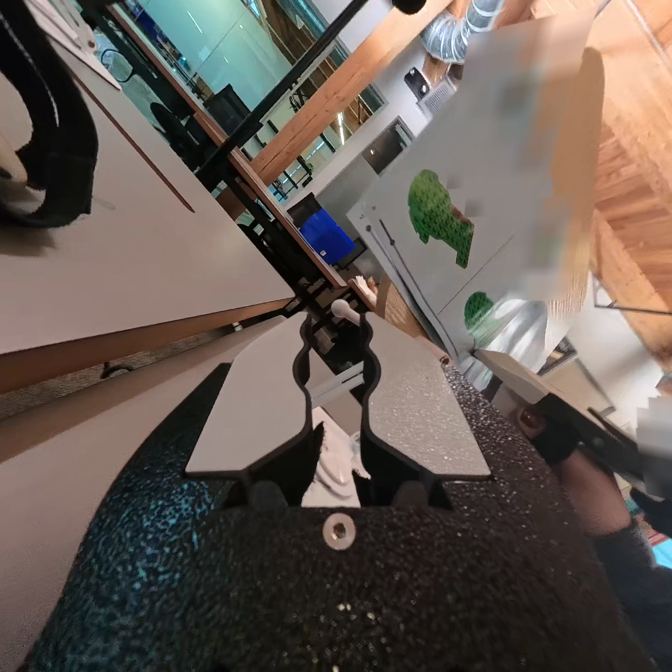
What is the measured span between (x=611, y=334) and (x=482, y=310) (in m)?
4.769

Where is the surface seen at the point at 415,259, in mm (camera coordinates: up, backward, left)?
(52, -191, -54)

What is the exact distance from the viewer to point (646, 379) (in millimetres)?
3639

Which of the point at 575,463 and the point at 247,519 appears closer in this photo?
the point at 247,519

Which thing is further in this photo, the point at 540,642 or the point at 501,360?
the point at 501,360

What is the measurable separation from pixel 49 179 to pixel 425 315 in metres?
0.229

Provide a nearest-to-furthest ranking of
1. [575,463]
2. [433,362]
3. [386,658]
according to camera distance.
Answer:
[386,658] → [433,362] → [575,463]

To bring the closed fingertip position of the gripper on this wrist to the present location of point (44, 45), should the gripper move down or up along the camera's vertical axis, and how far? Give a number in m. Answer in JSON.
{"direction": "up", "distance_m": 0.117}

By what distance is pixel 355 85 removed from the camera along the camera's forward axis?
2200 millimetres

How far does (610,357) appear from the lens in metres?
3.637

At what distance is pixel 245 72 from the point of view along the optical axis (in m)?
3.516

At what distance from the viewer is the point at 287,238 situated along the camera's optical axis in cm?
172.3

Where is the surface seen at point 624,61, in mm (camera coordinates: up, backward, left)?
(1944, -1996, -2046)

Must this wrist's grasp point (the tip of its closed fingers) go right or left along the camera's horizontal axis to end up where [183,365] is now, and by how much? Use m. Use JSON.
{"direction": "left", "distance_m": 0.128}

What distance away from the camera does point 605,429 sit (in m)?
0.184

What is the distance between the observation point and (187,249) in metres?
0.279

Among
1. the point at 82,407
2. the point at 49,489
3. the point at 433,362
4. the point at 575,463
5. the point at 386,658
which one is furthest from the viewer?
the point at 575,463

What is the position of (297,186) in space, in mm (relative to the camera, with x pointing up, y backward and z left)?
(1975, -3713, 509)

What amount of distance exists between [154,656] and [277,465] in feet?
0.109

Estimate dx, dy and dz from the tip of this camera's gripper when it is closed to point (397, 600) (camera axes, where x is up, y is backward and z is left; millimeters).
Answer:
(-49, 102, -9)

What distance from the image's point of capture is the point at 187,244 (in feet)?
0.934

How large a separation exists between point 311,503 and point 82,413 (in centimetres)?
18.4

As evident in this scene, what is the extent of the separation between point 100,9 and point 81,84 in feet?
6.882

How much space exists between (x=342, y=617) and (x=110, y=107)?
0.581 m

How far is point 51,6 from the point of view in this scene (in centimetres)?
44.4

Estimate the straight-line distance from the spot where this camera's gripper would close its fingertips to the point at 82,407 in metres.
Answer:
0.146

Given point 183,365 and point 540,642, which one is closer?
point 540,642
